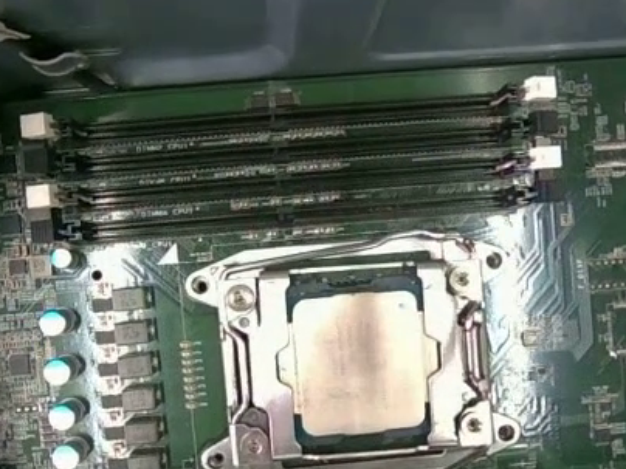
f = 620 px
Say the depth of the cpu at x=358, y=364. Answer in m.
0.189

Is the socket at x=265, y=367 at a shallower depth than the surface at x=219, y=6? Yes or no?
no

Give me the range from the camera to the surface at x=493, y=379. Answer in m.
0.199

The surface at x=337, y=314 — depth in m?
0.190

